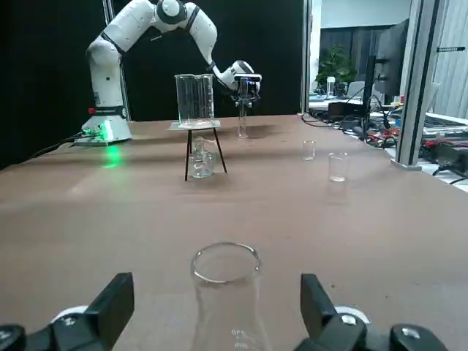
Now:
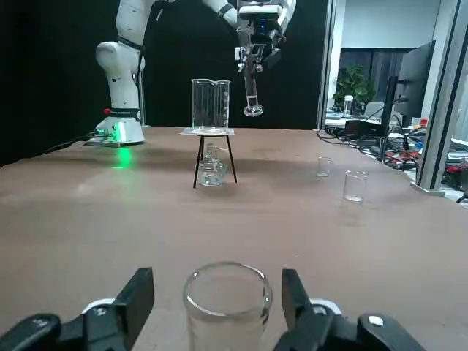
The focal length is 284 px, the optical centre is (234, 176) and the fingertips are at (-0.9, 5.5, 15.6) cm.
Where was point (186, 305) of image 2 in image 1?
[194, 278]
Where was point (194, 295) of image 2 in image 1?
[200, 270]
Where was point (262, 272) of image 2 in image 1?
[252, 248]
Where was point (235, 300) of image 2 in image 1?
[232, 276]
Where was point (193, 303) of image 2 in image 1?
[200, 276]
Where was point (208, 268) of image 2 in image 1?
[207, 249]
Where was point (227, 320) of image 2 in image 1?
[226, 285]
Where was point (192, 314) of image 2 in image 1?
[199, 284]
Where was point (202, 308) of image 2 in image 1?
[207, 279]
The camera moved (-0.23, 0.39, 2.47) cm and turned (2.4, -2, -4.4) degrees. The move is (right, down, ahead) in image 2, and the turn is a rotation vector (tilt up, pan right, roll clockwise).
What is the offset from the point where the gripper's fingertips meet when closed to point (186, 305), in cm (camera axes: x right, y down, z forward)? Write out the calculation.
In image 1: (194, 278)
Lens distortion: small, but the point shifts too little to triangulate reliably
Depth by eye ≈ 14.9 cm
Right of the camera = (x - centre x) × depth / focal length = (186 - 234) × 14.9 / 284 = -2.5 cm
Down from the camera = (y - centre y) × depth / focal length = (305 - 176) × 14.9 / 284 = 6.8 cm
From the fingertips = (right, down, depth) - fingertips = (-2.5, 6.8, 14.9) - (-0.9, 5.5, 15.6) = (-1.6, 1.3, -0.7) cm
Would the fingertips close on that exact spot? maybe
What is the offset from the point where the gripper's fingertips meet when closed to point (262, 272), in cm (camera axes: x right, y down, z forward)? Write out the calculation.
In image 1: (252, 248)
Lens distortion: small
Without the rotation = (252, 248) rotated by (-2.4, 2, 4.4) degrees = (256, 263)
Shift in y = 263 - 272 = -9 px, too small to triangulate
Depth by eye ≈ 36.4 cm
Right of the camera = (x - centre x) × depth / focal length = (262 - 234) × 36.4 / 284 = 3.6 cm
Down from the camera = (y - centre y) × depth / focal length = (272 - 176) × 36.4 / 284 = 12.3 cm
From the fingertips = (right, down, depth) - fingertips = (3.6, 12.3, 36.4) - (-0.9, 5.5, 15.6) = (4.5, 6.8, 20.8) cm
Would the fingertips close on that exact spot? no
